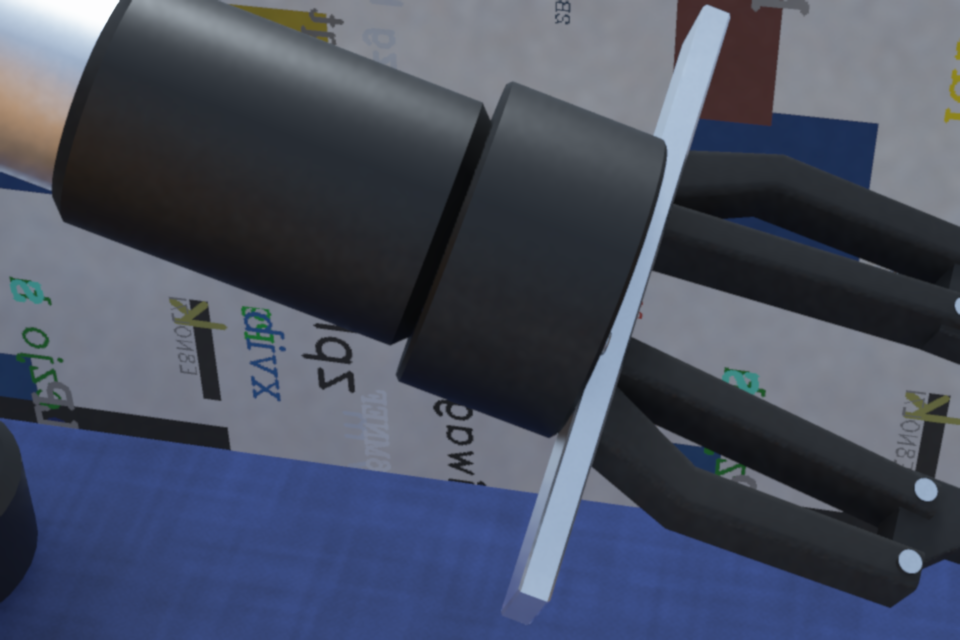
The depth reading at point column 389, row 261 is 351 millimetres.
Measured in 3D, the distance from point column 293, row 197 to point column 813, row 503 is 542 millimetres.
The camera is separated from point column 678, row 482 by 354 millimetres.
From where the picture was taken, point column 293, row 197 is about 348 millimetres away.
